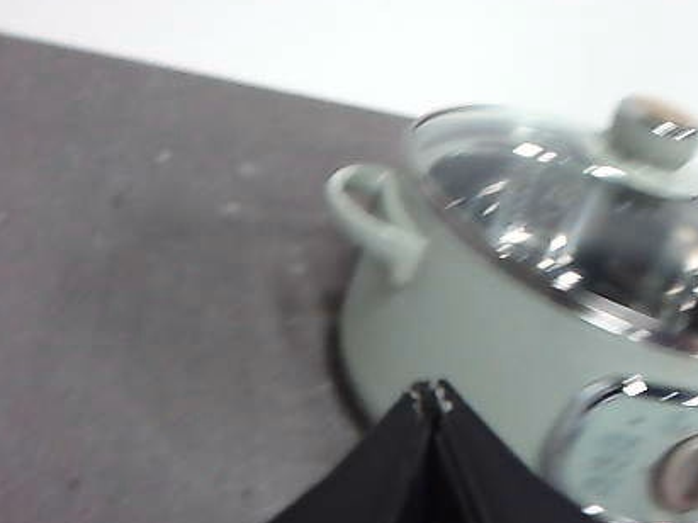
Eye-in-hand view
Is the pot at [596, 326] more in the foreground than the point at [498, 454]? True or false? false
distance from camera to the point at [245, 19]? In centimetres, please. Relative to the camera, the point at [245, 19] sits at a depth of 78.2 centimetres.
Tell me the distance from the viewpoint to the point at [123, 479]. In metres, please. From where the picture was taken, the point at [123, 479] is about 0.355 metres away.
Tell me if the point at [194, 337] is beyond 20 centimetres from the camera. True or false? true
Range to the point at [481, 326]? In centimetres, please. Relative to the camera, the point at [481, 326] sits at a depth of 32.9 centimetres.
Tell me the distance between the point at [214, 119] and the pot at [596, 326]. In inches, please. Going straight from the point at [214, 119] to the pot at [596, 326] covers 19.6 inches.
